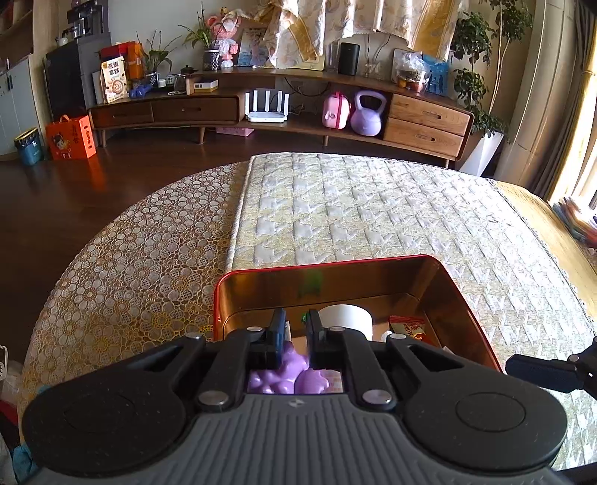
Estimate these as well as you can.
The camera depth at the quilted cream cover at (373, 209) is 37 cm.
The purple toy at (287, 376) lies at a distance from the low wooden TV cabinet at (280, 108) of about 168 cm.
From the camera's viewpoint, the farther of point (267, 389) and point (220, 427) is point (267, 389).
The low wooden TV cabinet at (280, 108) sits 154 cm from the camera.
The purple toy at (287, 376) lies at roughly 13 cm from the camera.
